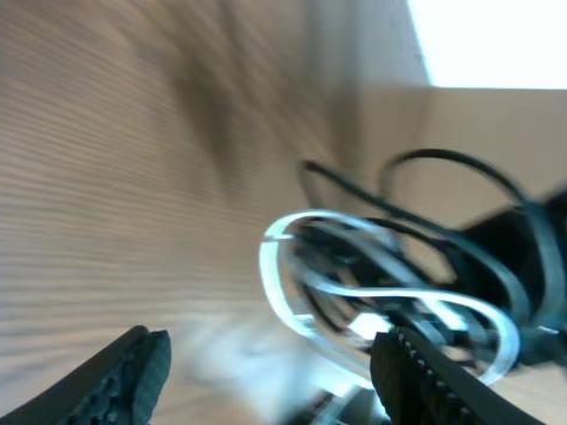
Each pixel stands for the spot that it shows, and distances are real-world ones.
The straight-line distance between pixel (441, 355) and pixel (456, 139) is 1027 mm.
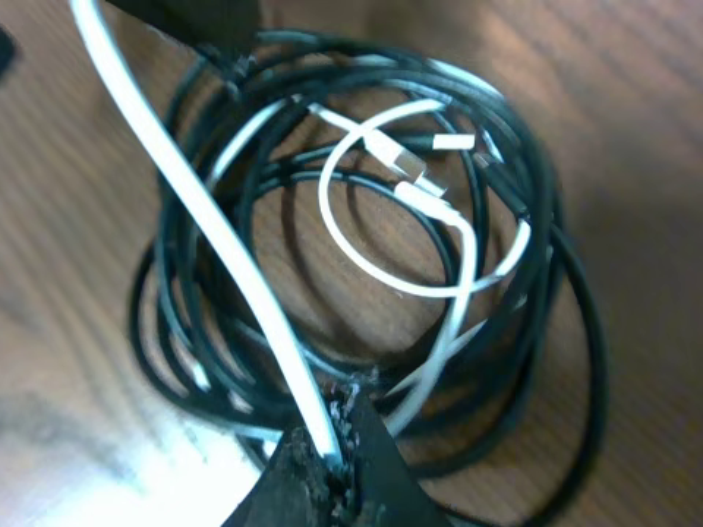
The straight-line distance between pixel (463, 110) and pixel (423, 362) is 82 mm.
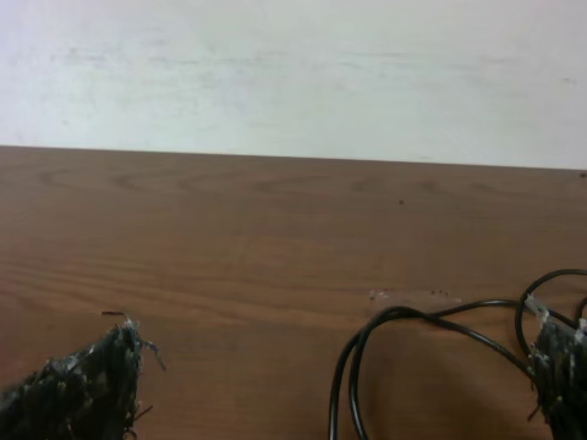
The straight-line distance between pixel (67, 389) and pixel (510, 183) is 573 mm.
